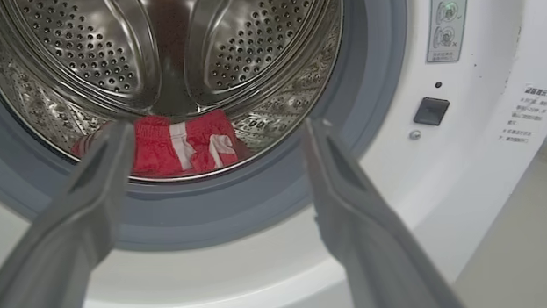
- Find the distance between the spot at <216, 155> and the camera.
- 49.4cm
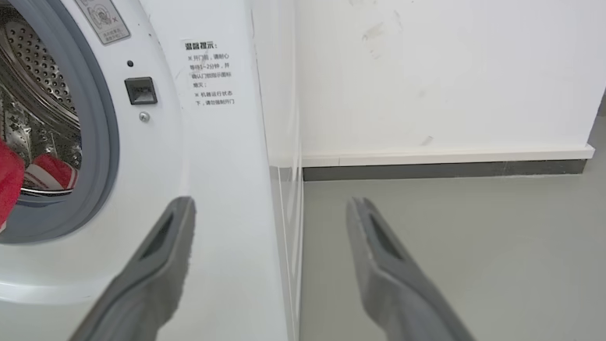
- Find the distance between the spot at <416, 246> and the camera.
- 80.6cm
